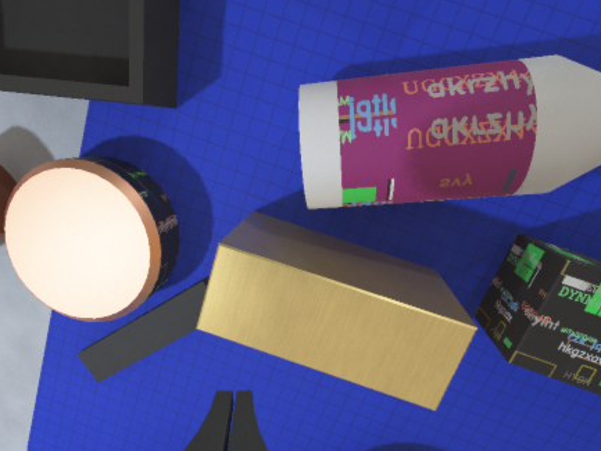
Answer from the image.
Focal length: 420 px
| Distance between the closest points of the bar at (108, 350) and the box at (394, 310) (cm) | 1.5 centimeters |
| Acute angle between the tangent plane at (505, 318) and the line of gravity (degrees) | 0 degrees |
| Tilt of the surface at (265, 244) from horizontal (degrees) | 90 degrees |
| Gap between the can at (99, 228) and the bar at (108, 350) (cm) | 0.8 centimeters |
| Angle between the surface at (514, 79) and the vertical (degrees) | 47 degrees |
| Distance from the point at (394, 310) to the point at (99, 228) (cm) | 14.2 centimeters |
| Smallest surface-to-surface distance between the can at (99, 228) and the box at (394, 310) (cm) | 3.3 centimeters |
